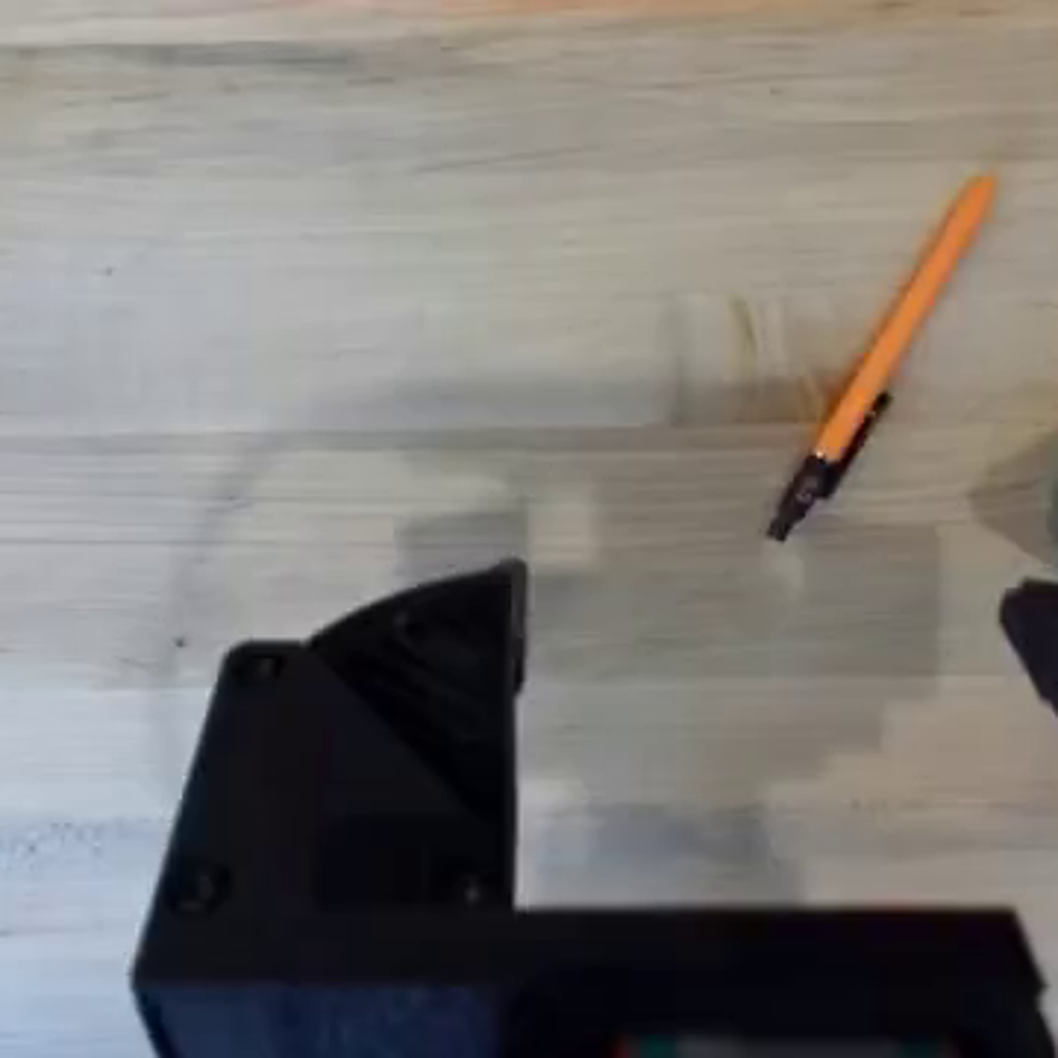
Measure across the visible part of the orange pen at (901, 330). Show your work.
Actual size ≈ 14.7 cm
Edge pixels: (782, 540), (991, 175)
Apparent size = √((991 − 782)² + (540 − 175)²) = 421 px
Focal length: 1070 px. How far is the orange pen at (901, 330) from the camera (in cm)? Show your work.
Depth = focal length × actual size ÷ apparent size = 1070 × 14.7 ÷ 421 = 37.4 cm
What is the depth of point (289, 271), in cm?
38.4
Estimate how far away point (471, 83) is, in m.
0.383
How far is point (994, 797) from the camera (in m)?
0.384
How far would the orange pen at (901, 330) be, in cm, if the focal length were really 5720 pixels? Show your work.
Depth = focal length × actual size ÷ apparent size = 5720 × 14.7 ÷ 421 = 199.7 cm
